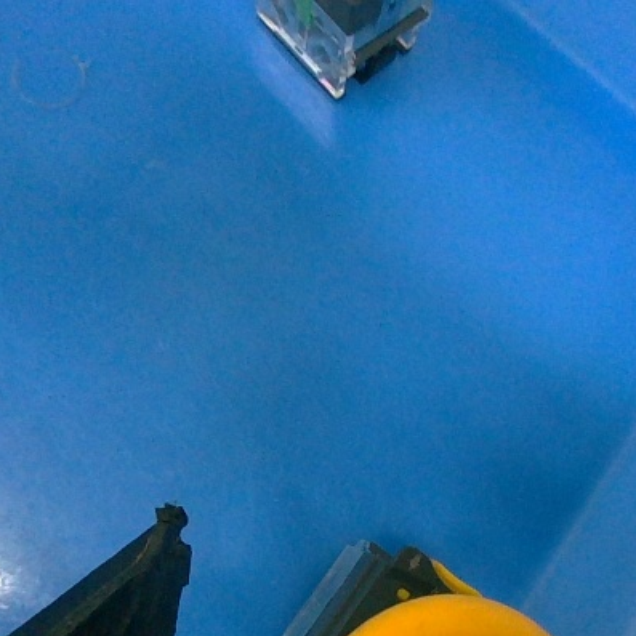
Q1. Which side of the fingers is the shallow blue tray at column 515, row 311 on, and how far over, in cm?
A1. I'd say 2.2 cm to the right.

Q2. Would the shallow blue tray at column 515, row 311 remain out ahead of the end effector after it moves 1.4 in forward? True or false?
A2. true

